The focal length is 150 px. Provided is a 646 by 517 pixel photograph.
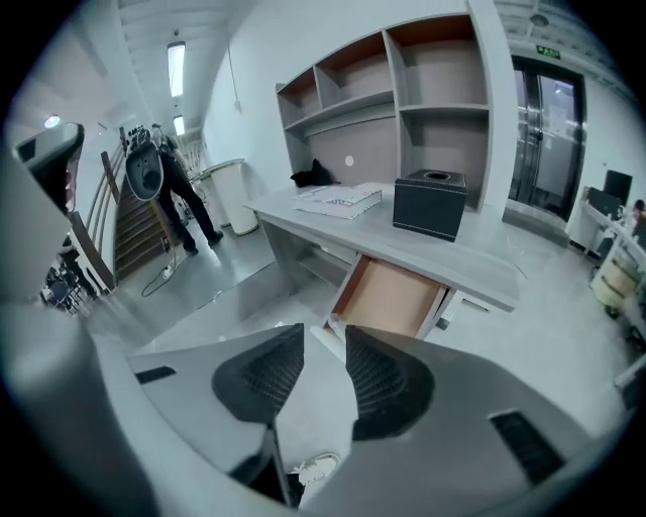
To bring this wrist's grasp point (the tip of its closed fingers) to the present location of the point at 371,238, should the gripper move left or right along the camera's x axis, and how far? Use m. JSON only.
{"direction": "right", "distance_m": 0.093}

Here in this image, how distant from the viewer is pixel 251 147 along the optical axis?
4.351 feet

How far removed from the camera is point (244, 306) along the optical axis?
0.903 metres

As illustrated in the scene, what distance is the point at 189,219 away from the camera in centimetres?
314.6

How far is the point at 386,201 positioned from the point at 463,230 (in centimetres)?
24.3

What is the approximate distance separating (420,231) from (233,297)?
99.0 cm

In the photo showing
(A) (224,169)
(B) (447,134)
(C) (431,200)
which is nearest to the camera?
(C) (431,200)

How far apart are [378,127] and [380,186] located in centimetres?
24.6

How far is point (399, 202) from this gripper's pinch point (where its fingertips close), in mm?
262

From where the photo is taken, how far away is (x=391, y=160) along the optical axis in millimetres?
539

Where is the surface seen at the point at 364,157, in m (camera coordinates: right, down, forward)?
(0.179, -0.435, 0.613)

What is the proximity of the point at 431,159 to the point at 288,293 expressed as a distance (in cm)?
112.9

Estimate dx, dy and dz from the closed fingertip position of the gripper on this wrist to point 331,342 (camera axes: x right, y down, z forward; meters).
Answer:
(0.021, 0.145, 0.201)

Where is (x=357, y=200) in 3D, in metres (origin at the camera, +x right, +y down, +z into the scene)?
(0.081, -0.131, 0.364)

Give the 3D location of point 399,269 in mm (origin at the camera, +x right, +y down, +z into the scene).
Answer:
(166, 36, 322)

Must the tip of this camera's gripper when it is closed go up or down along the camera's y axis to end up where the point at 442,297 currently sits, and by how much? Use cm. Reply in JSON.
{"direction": "down", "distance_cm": 2.9}

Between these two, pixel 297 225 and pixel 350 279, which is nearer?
pixel 350 279

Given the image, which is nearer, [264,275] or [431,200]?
[431,200]

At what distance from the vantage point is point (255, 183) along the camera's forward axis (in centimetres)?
165.9

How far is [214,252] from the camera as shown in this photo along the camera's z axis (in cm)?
132.5

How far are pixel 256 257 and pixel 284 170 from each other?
0.736m

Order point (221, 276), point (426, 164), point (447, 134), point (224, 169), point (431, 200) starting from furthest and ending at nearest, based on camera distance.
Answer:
point (224, 169), point (221, 276), point (426, 164), point (447, 134), point (431, 200)

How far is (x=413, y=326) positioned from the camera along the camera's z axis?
280mm

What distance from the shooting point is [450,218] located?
0.699 ft

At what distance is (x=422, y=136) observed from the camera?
1.322ft

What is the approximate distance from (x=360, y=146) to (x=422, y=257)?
62.2cm

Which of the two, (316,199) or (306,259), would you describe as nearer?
(316,199)
